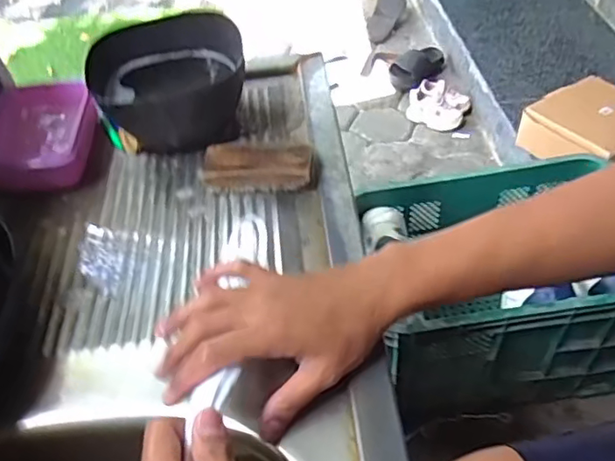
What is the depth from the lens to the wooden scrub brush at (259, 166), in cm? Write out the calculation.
Edge pixels: (201, 166), (319, 166)
Actual size across the view ≈ 11.6 cm
Size in the image = 319 - 201 = 118 px
Focal length ≈ 560 px
Depth = focal length · actual size / size in the image = 560 · 11.6 / 118 = 55.1 cm
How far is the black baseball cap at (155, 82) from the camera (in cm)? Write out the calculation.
Edge pixels: (84, 80), (244, 80)
Actual size across the view ≈ 17.3 cm
Size in the image = 244 - 84 = 160 px
Depth = focal length · actual size / size in the image = 560 · 17.3 / 160 = 60.5 cm
